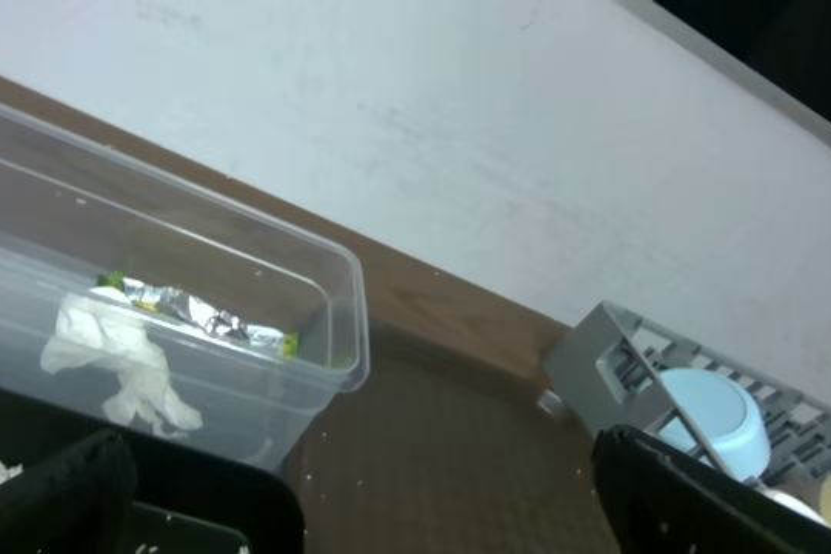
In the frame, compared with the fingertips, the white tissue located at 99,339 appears higher.
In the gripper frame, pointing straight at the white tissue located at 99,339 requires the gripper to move down.
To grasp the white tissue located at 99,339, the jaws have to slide left.
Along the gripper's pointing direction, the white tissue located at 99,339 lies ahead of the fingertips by 111mm.
